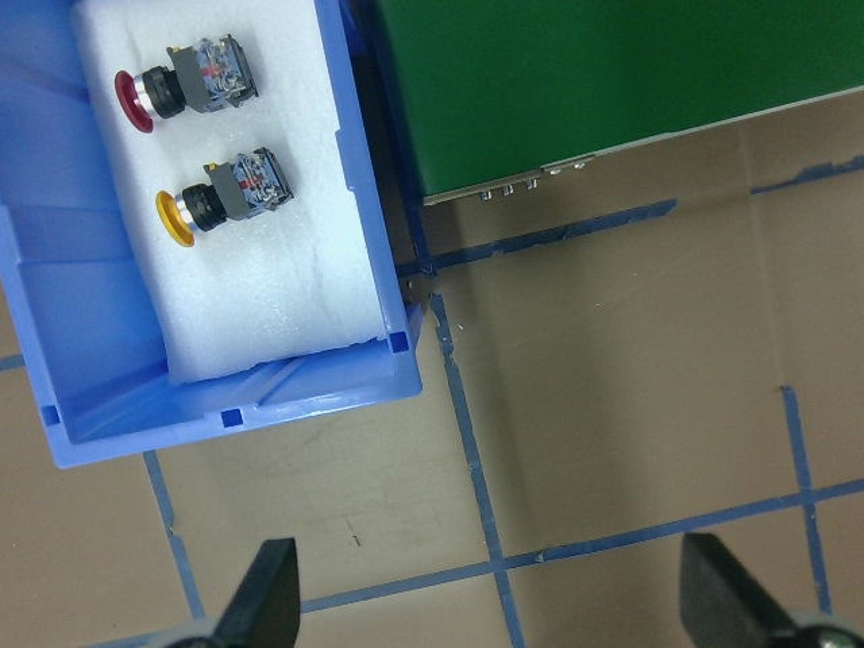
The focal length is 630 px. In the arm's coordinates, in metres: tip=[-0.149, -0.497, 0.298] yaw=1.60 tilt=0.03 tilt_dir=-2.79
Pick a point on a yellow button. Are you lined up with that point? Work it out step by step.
Yellow button: at (223, 193)
Going straight down, the gripper lands at: (459, 366)
Offset right in the image ≈ -0.147 m
Offset up in the image ≈ 0.123 m
Image right, in the arm's axes = (cos(yaw), sin(yaw)) = (cos(1.60), sin(1.60)) = (-0.029, 1.000)
Image up, in the arm's axes = (-sin(yaw), cos(yaw)) = (-1.000, -0.029)
Move = offset right * image right + offset up * image up = -0.147 * (-0.029, 1.000) + 0.123 * (-1.000, -0.029) = (-0.119, -0.151) m
New position = tip + move = (-0.149, -0.497) + (-0.119, -0.151) = (-0.268, -0.648) m
Distance to move = sqrt((-0.119)^2 + (-0.151)^2) = 0.192 m
Lined up (within 0.02 m)? 0.192 >= 0.02, so no
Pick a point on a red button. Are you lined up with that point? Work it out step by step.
Red button: at (182, 84)
Going straight down, the gripper lands at: (459, 366)
Offset right in the image ≈ -0.169 m
Offset up in the image ≈ 0.190 m
Image right, in the arm's axes = (cos(yaw), sin(yaw)) = (cos(1.60), sin(1.60)) = (-0.029, 1.000)
Image up, in the arm's axes = (-sin(yaw), cos(yaw)) = (-1.000, -0.029)
Move = offset right * image right + offset up * image up = -0.169 * (-0.029, 1.000) + 0.190 * (-1.000, -0.029) = (-0.185, -0.175) m
New position = tip + move = (-0.149, -0.497) + (-0.185, -0.175) = (-0.334, -0.672) m
Distance to move = sqrt((-0.185)^2 + (-0.175)^2) = 0.255 m
Lined up (within 0.02 m)? 0.255 >= 0.02, so no
